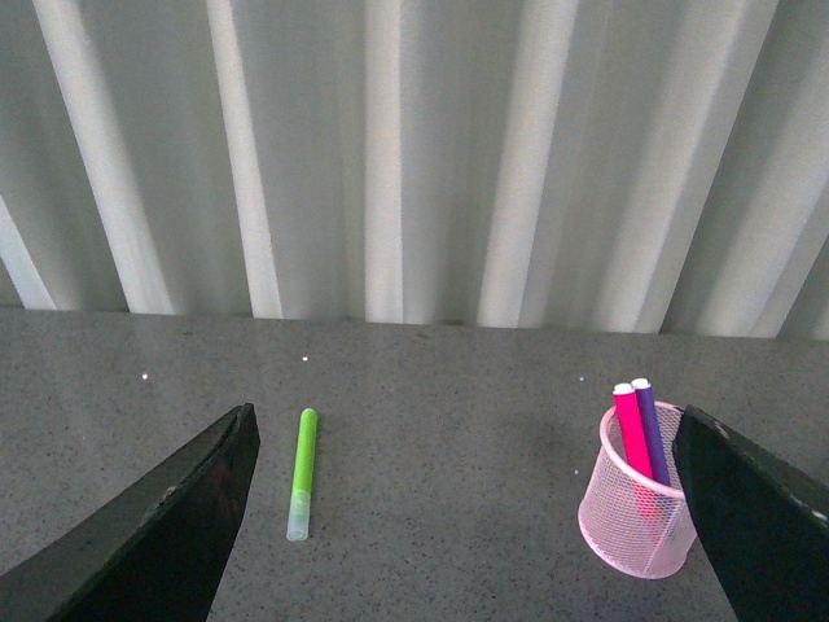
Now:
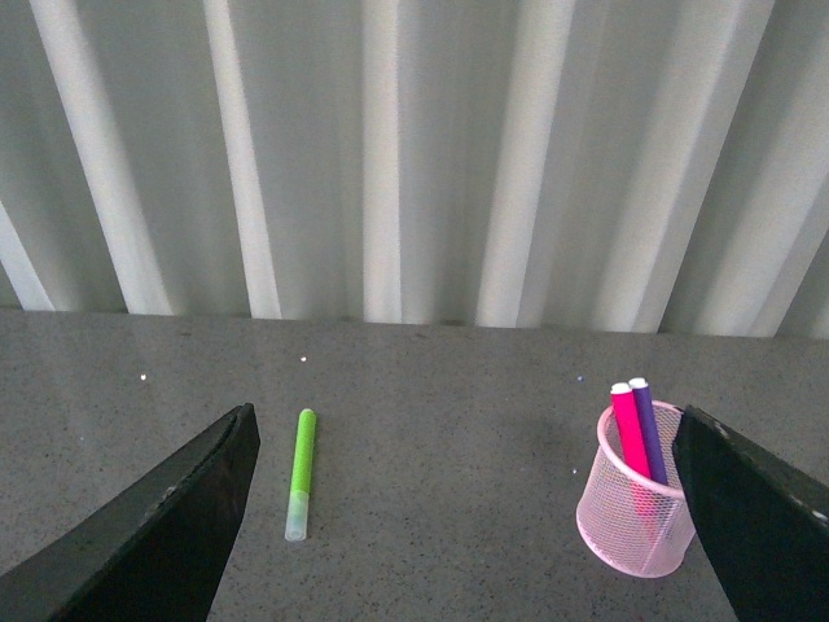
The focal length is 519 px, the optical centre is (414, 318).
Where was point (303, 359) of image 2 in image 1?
[305, 359]
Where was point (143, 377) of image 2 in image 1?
[144, 376]
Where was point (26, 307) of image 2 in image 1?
[28, 306]
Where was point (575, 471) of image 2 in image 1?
[577, 471]
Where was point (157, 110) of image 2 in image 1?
[159, 109]
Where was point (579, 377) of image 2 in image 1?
[581, 378]
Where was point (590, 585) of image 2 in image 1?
[592, 585]
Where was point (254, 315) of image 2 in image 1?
[256, 314]
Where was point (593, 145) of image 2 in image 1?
[596, 146]
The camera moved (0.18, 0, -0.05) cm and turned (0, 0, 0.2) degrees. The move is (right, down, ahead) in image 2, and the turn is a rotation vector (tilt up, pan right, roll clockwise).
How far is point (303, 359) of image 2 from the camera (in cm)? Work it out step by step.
Same point in image 1: (305, 359)
Lens distortion: small
With the camera's turn undone = (305, 359) rotated by (0, 0, -0.2) degrees = (305, 359)
Disparity in x = 305 - 303 = 2 px, too small to triangulate
Depth by eye: about 58.7 cm
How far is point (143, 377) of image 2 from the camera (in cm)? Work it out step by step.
Same point in image 1: (144, 376)
Lens distortion: small
With the camera's turn undone = (144, 376) rotated by (0, 0, -0.2) degrees = (144, 377)
Disparity in x = 144 - 143 = 1 px, too small to triangulate
Depth by eye: about 54.4 cm
